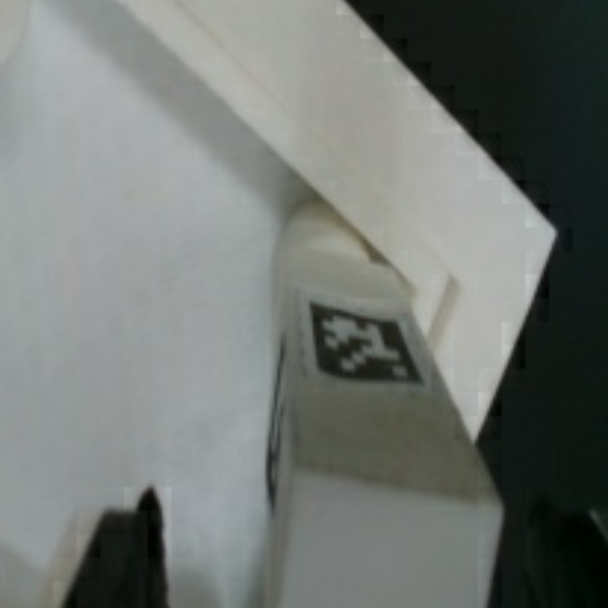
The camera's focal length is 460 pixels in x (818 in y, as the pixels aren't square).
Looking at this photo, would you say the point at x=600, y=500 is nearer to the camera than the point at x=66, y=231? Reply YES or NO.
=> NO
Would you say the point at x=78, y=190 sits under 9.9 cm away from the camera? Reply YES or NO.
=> NO
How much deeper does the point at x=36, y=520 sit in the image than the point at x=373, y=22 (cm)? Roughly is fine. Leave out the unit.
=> 3
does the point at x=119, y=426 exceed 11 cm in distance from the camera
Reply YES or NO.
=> YES
